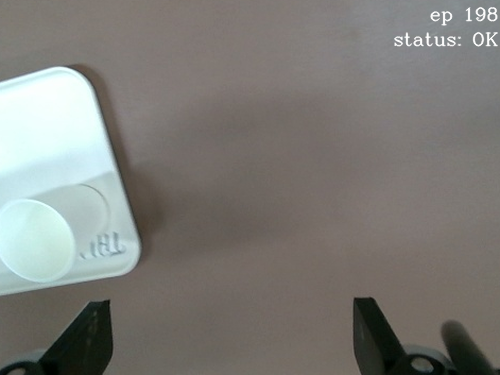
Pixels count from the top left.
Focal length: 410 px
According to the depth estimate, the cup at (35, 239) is 0.358 m from the camera.
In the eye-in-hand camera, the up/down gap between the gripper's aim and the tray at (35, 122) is 0.064 m up.
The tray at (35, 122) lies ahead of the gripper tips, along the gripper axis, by 0.260 m.
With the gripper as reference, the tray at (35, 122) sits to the left.
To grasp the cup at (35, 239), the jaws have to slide left.
